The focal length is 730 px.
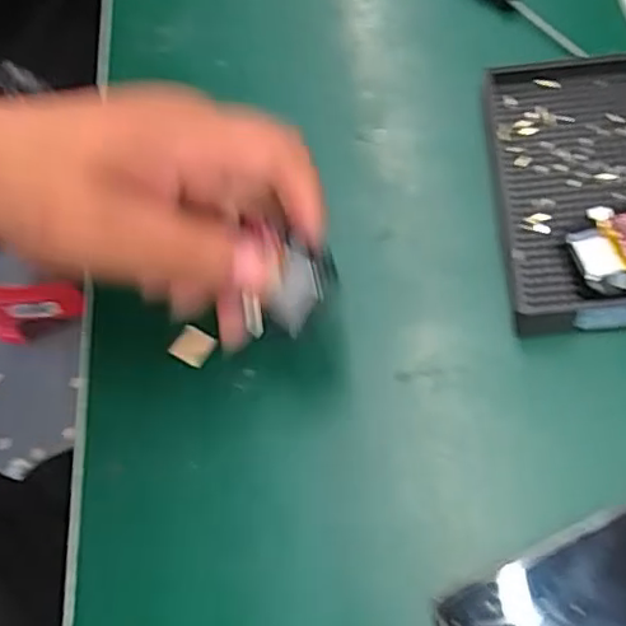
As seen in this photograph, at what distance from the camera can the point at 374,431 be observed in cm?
31.0

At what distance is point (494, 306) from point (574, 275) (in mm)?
38

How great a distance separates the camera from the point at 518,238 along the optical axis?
12.60 inches

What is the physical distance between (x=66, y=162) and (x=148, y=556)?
0.159 m

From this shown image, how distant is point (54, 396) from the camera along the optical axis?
47.46 inches

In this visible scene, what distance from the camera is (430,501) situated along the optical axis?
0.957 ft

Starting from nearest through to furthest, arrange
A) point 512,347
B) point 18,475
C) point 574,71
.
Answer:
point 512,347
point 574,71
point 18,475

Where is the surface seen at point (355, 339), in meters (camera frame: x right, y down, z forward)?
(0.020, 0.011, 0.332)

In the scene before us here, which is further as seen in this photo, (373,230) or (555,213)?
(373,230)

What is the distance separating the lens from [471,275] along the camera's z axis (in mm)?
332

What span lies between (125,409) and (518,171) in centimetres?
20.9

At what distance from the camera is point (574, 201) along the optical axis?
0.322m

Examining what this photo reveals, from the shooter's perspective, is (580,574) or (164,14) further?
(164,14)

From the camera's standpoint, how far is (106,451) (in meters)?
0.331

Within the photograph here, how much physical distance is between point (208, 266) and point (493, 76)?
0.181 m

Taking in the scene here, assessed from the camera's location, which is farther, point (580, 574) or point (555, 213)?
point (555, 213)

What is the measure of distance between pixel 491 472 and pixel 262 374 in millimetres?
108

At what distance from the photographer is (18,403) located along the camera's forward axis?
1.201 meters

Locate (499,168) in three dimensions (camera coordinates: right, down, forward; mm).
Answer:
(90, -70, 342)

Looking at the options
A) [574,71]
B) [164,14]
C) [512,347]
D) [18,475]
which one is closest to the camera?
[512,347]

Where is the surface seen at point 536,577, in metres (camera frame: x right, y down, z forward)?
(0.080, 0.094, 0.261)

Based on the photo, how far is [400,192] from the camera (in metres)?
0.362

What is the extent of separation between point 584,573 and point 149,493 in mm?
176
